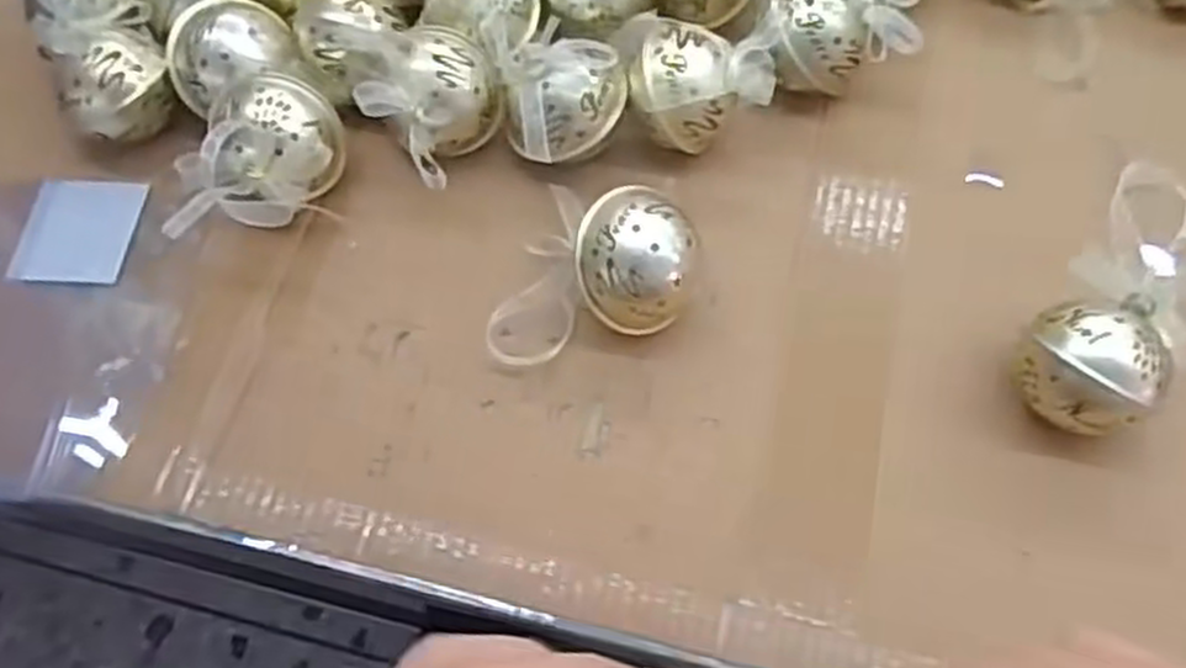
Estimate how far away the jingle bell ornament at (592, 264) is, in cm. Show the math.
Opposite edges: (492, 312), (683, 312)
Real size ≈ 8.2 cm
Size in the image = 683 − 492 = 191 px
Focal length ≈ 950 px
Depth = focal length × real size / size in the image = 950 × 8.2 / 191 = 40.8 cm
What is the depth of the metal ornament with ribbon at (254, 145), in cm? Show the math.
Opposite edges: (173, 162), (345, 162)
Real size ≈ 7.7 cm
Size in the image = 345 − 173 = 172 px
Depth = focal length × real size / size in the image = 950 × 7.7 / 172 = 42.5 cm
